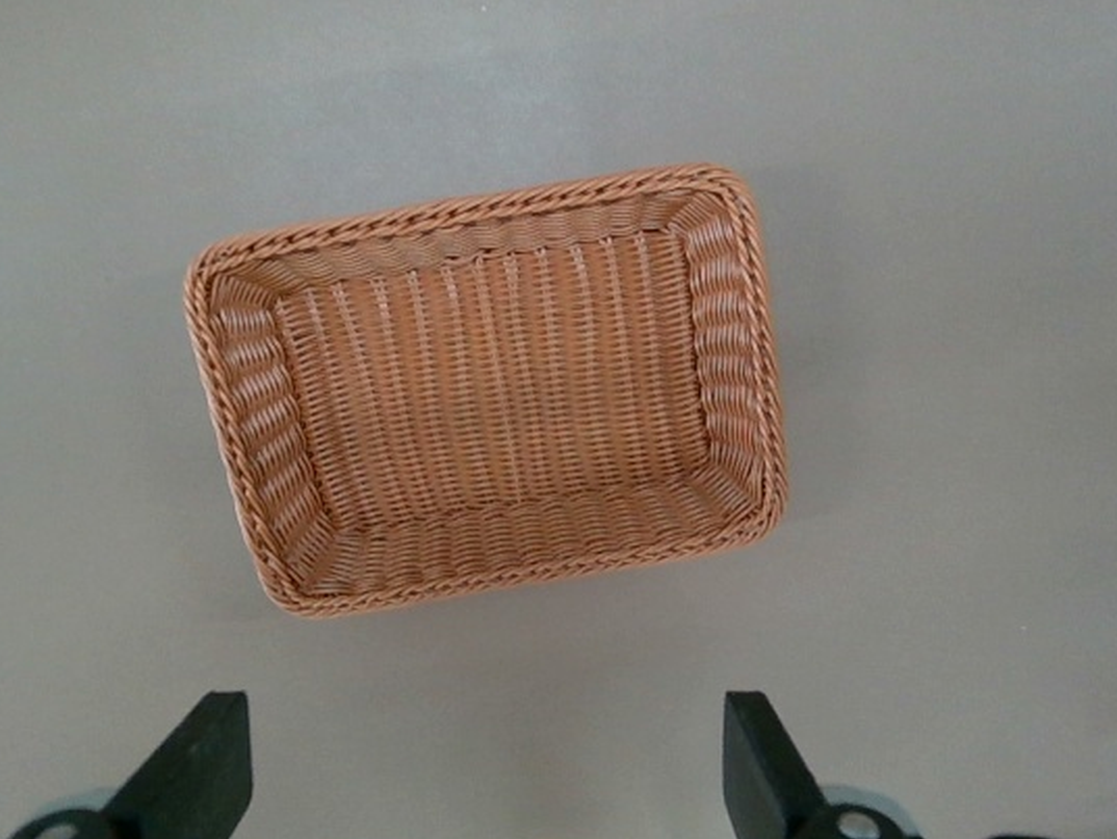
- Let's figure out how wide the brown basket is.
[1] 5 inches
[2] 10 inches
- 2
- Can u tell how long the brown basket is
[1] 40 inches
[2] 28 inches
[3] 19 inches
[4] 13 inches
- 4
- Checking: how far is the brown basket from my camera right now?
[1] 32 inches
[2] 22 inches
- 2
